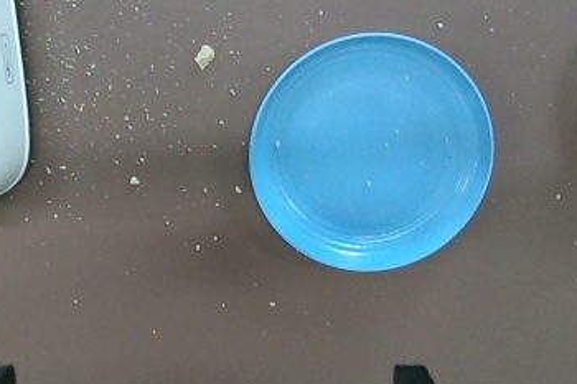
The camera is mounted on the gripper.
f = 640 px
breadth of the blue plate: 8 inches
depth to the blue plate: 21 inches
